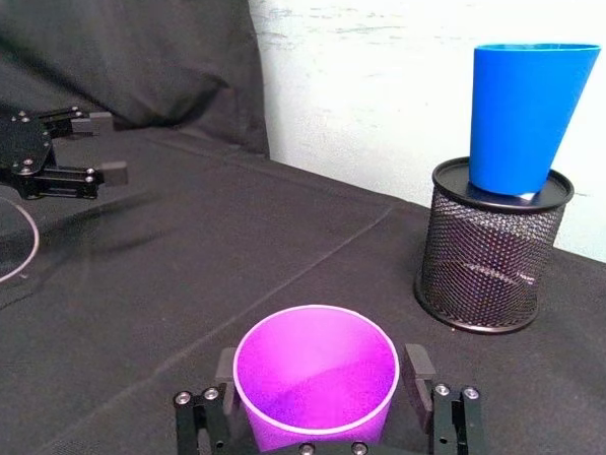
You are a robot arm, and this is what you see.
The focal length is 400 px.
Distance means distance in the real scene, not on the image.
From point x=27, y=326 to point x=25, y=251 it is 4.9 inches.
From point x=458, y=25 to point x=72, y=13 it is 23.7 inches.
From point x=115, y=342 to point x=26, y=295 it is 4.4 inches.
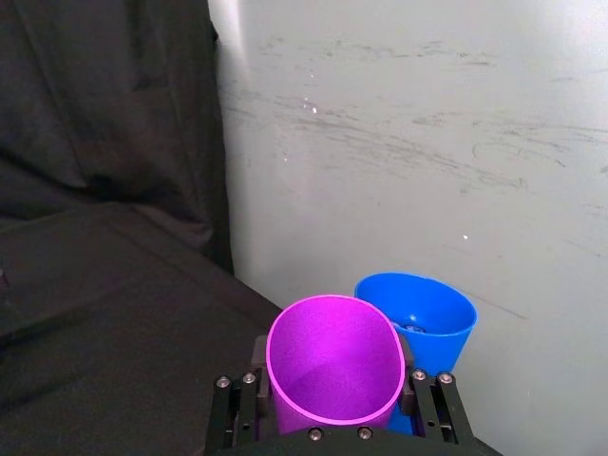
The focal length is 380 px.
From point x=33, y=281 to point x=509, y=170 it is 25.9 inches.
From point x=203, y=293 to point x=127, y=361 it is 5.2 inches.
From point x=126, y=144 to point x=212, y=222 it is 9.1 inches.
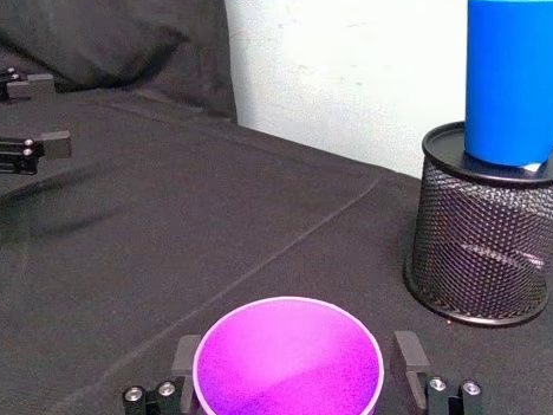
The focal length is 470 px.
From point x=486, y=26 to point x=363, y=216 it is 7.8 inches.
From point x=376, y=235 to point x=202, y=92 it is 21.9 inches.
From point x=499, y=137 to point x=522, y=193 it is 1.2 inches.
